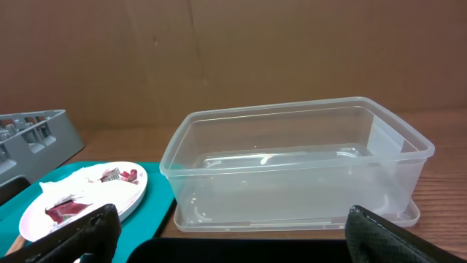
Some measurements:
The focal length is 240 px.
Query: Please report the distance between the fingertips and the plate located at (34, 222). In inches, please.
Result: 16.0in
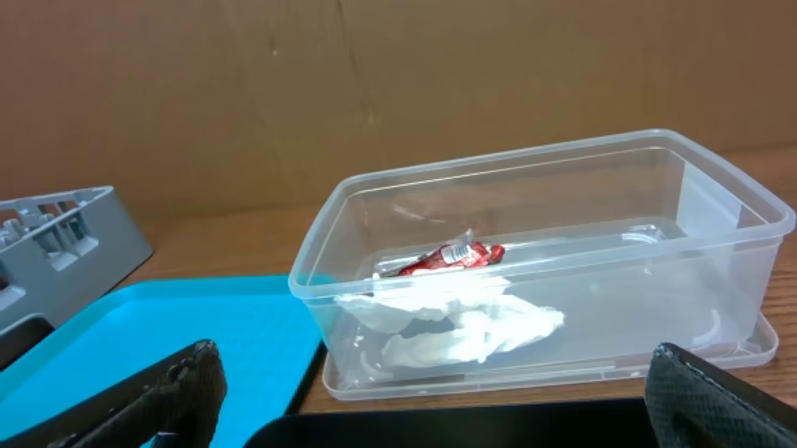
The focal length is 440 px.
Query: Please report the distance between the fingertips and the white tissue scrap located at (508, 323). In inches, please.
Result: 8.4in
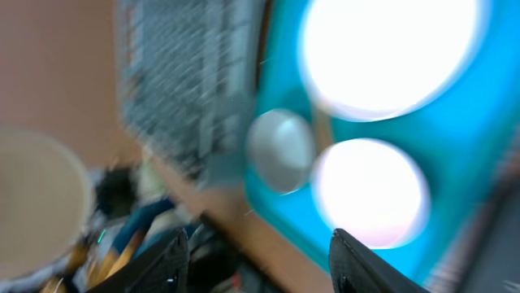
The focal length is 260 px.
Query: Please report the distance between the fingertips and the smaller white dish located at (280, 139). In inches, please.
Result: 12.7in
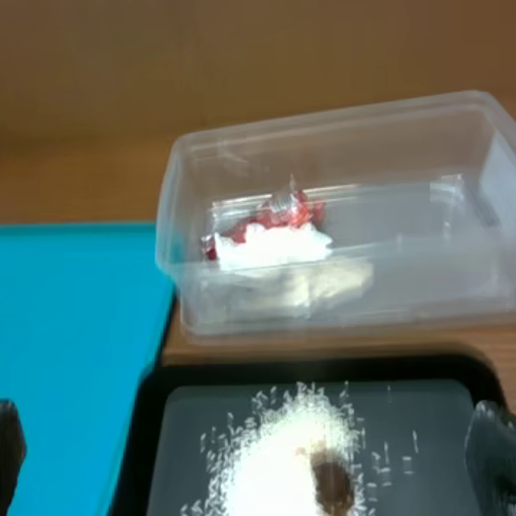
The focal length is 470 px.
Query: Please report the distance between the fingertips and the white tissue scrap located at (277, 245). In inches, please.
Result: 14.0in
